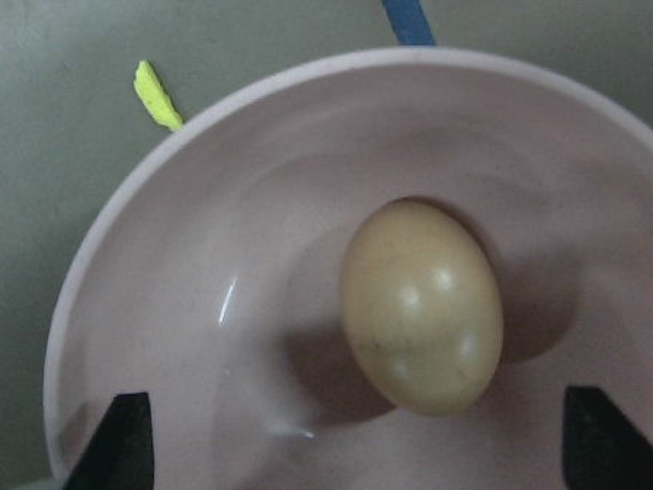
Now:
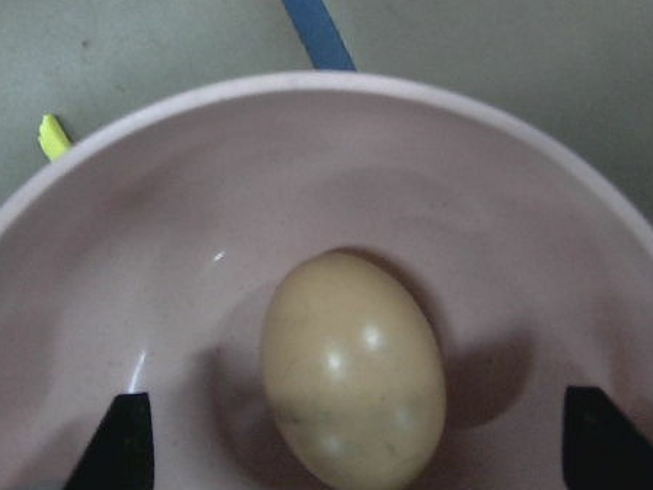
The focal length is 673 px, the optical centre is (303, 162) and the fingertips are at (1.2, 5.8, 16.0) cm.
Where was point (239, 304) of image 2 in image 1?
[313, 245]
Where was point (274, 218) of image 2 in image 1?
[350, 170]
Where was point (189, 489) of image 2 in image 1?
[259, 403]
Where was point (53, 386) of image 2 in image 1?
[154, 309]
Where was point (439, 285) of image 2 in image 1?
[500, 233]
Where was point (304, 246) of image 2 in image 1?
[376, 194]
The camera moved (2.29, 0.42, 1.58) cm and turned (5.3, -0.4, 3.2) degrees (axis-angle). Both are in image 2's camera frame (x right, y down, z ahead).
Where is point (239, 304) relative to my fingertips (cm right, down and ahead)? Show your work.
Match in image 1: (313, 245)
Lens distortion: small
With the camera's turn undone = (313, 245) rotated by (-5.3, 0.4, -3.2) degrees = (324, 308)
Parallax in x = 324 − 239 = 85 px
Pixels from centre = 324 − 303 = 21 px
Depth = (focal length × move right − pixels from centre × move ahead) ÷ parallax = (673 × 2.29 − 21 × 1.58) ÷ 85 = (1541.17 − 33.18) ÷ 85 = 1507.99 ÷ 85 = 17.7 cm
Right of the camera = (x − centre x) × depth ÷ focal length = (239 − 303) × 17.7 ÷ 673 = -1.7 cm
Down from the camera = (y − centre y) × depth ÷ focal length = (304 − 162) × 17.7 ÷ 673 = 3.7 cm
Offset = (right, down, depth) − fingertips = (-1.7, 3.7, 17.7) − (1.2, 5.8, 16.0) = (-2.9, -2.1, 1.7) cm
Between the fingers? no
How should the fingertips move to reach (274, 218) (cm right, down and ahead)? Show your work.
Match in image 1: (350, 170)
Lens distortion: small
With the camera's turn undone = (350, 170) rotated by (-5.3, 0.4, -3.2) degrees = (357, 230)
Parallax in x = 357 − 274 = 83 px
Pixels from centre = 357 − 303 = 54 px
Depth = (focal length × move right − pixels from centre × move ahead) ÷ parallax = (673 × 2.29 − 54 × 1.58) ÷ 83 = (1541.17 − 85.32) ÷ 83 = 1455.85 ÷ 83 = 17.5 cm
Right of the camera = (x − centre x) × depth ÷ focal length = (274 − 303) × 17.5 ÷ 673 = -0.8 cm
Down from the camera = (y − centre y) × depth ÷ focal length = (218 − 162) × 17.5 ÷ 673 = 1.5 cm
Offset = (right, down, depth) − fingertips = (-0.8, 1.5, 17.5) − (1.2, 5.8, 16.0) = (-2.0, -4.3, 1.5) cm
Between the fingers? no
